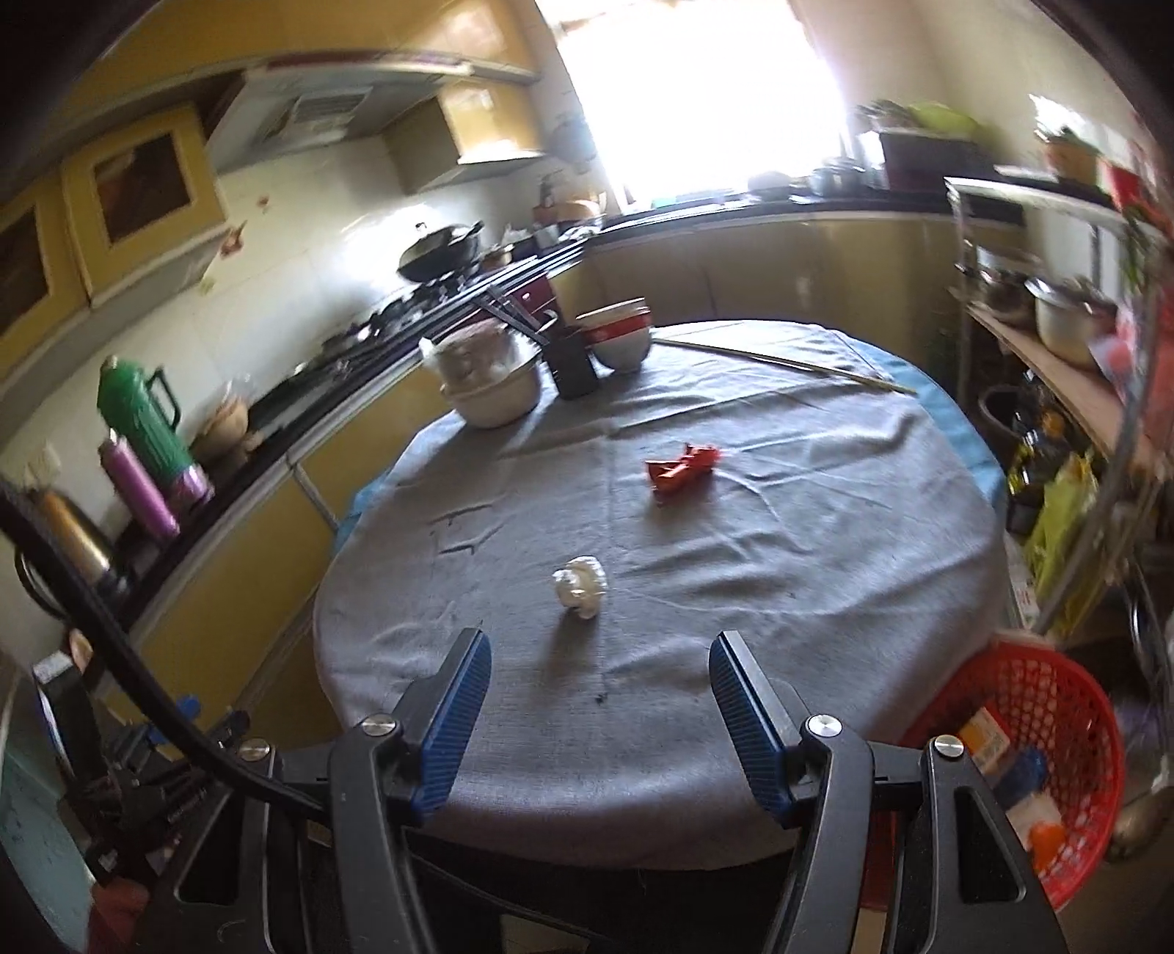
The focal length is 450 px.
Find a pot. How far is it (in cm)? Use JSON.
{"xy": [492, 379], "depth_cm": 65.7}
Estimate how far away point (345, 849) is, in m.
0.046
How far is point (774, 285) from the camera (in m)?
1.377
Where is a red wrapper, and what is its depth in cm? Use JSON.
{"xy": [681, 470], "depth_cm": 43.9}
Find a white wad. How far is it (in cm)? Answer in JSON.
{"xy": [580, 580], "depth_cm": 36.1}
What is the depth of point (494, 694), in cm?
33.1
